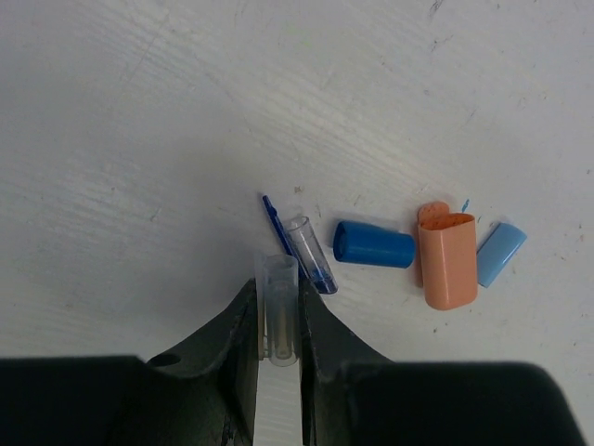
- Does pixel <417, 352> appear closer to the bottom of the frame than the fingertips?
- yes
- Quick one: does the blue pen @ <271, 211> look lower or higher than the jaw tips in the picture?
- higher
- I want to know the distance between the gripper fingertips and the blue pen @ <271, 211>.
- ~3 cm
